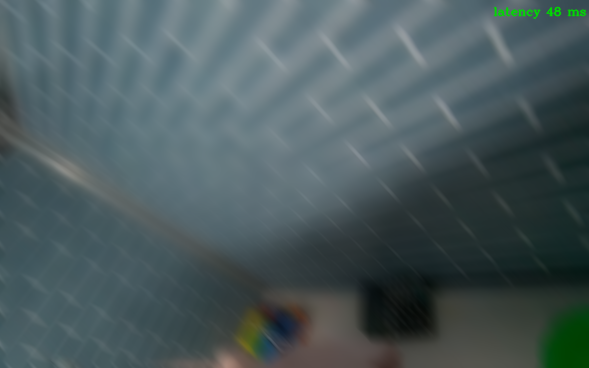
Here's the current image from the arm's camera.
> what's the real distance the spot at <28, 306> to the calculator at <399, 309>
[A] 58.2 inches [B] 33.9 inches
B
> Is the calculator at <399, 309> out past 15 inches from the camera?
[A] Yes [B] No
A
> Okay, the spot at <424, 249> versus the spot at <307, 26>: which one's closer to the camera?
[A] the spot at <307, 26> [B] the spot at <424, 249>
A
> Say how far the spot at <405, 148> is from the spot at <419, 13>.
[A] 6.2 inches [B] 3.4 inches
A
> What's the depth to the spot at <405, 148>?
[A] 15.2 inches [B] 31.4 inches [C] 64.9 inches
A
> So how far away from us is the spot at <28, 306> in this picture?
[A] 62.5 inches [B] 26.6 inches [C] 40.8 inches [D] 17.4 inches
B
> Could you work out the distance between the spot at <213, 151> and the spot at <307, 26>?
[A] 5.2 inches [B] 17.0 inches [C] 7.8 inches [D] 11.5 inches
D
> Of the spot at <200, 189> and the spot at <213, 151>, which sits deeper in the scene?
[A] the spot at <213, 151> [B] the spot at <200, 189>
B
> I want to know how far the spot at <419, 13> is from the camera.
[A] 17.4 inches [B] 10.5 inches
B
